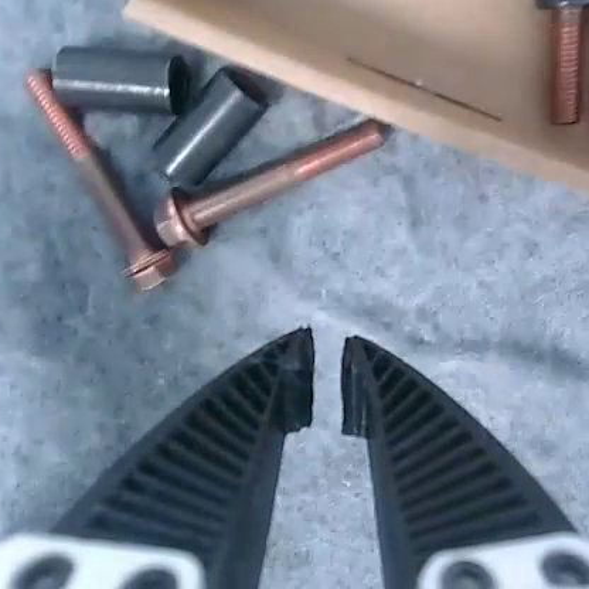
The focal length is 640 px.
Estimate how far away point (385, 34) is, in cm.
19.8
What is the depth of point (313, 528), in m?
0.243
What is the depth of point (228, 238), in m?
0.216
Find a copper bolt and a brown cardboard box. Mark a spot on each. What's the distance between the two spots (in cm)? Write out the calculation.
Copper bolt: at (150, 266), depth ~ 21.1 cm
Brown cardboard box: at (395, 14), depth ~ 19.7 cm
Offset in the image plane ~ 11.2 cm
Depth offset = 21.1 - 19.7 = 1.4 cm
Total distance = sqrt(offset in the image plane**2 + depth offset**2) = sqrt(11.2**2 + 1.4**2) = 11.3 cm
